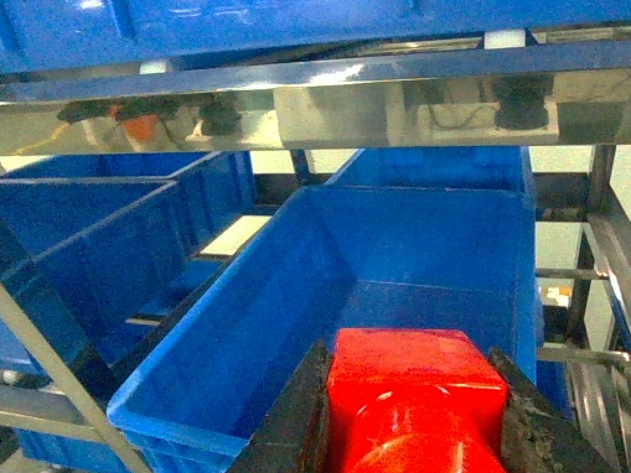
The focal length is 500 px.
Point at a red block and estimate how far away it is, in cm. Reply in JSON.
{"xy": [418, 399], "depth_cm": 8.1}
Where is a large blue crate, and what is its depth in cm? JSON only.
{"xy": [348, 256], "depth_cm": 78.1}
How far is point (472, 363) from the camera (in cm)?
8.8
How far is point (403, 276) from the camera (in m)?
0.77
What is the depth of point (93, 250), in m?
0.72
